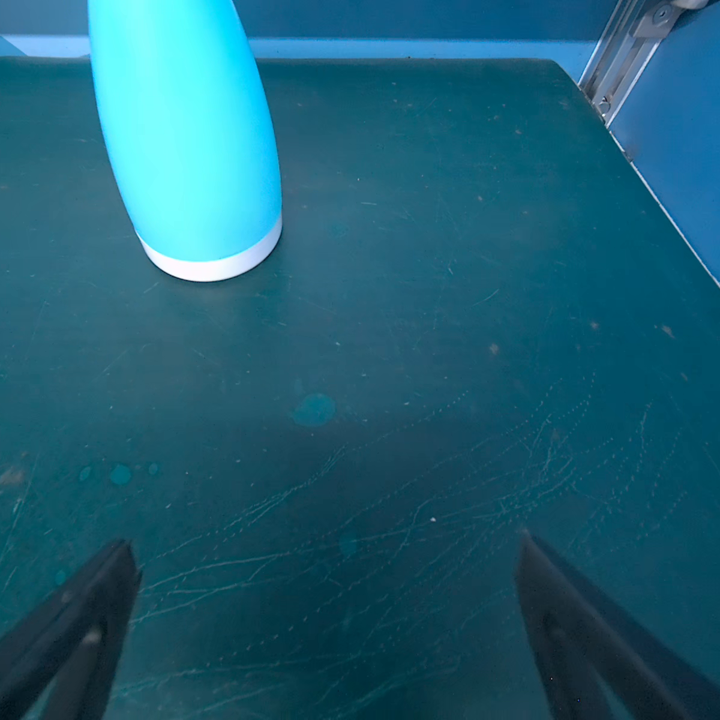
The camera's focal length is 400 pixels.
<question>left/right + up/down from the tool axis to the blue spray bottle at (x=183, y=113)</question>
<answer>Correction is 5.6 cm left and 9.4 cm up.</answer>
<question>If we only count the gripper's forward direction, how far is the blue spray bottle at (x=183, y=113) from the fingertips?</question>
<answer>Around 12.4 cm forward.</answer>
